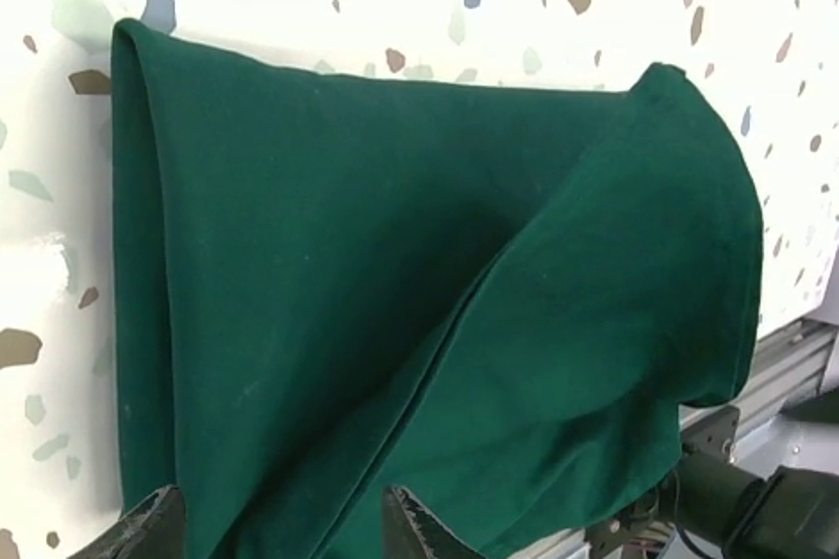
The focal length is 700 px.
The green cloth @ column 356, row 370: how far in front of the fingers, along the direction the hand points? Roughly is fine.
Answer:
9 cm.
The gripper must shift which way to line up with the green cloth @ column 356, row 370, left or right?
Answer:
Right.
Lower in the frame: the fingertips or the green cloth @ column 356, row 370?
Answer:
The fingertips.
